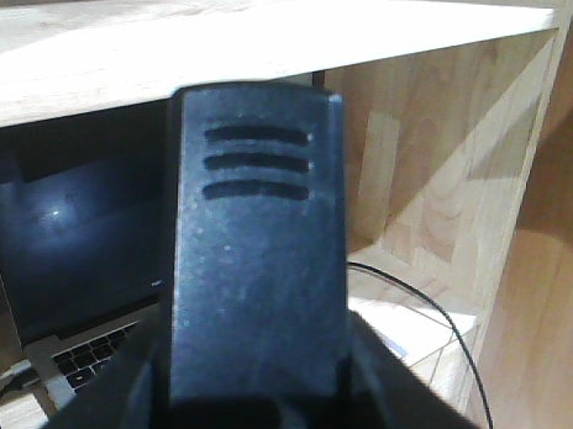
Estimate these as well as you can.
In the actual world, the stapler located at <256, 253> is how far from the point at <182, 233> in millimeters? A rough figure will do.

11 millimetres

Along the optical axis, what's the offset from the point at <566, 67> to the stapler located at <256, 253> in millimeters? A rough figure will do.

-569 millimetres

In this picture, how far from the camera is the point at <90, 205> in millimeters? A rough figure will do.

589 millimetres

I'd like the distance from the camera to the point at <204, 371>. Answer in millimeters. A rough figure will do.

86 millimetres

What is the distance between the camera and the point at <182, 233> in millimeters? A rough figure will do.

90 millimetres

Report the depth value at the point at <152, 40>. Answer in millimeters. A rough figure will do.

375 millimetres

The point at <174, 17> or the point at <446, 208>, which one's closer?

The point at <174, 17>

